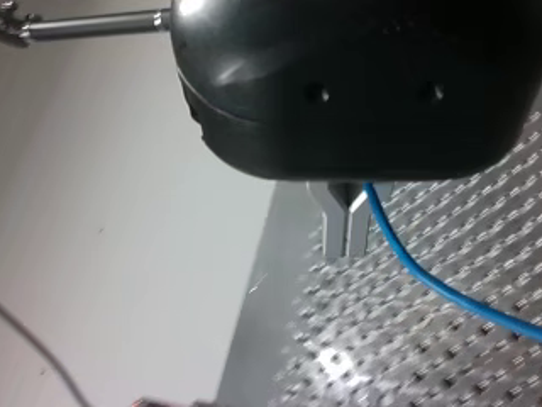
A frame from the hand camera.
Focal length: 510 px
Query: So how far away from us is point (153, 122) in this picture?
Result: around 150.3 centimeters
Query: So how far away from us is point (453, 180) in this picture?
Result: around 40.7 centimeters
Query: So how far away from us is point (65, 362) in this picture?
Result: around 125.3 centimeters
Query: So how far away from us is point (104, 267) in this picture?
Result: around 133.6 centimeters
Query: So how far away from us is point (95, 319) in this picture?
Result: around 127.5 centimeters
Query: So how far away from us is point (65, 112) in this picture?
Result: around 167.3 centimeters
